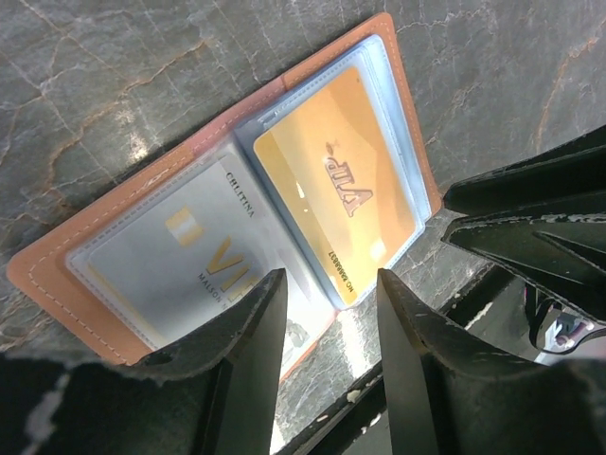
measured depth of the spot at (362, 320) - 0.207 m
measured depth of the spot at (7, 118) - 0.108 m
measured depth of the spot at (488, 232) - 0.163 m
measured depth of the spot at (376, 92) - 0.164 m
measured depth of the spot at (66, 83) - 0.113 m
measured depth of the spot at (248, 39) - 0.140 m
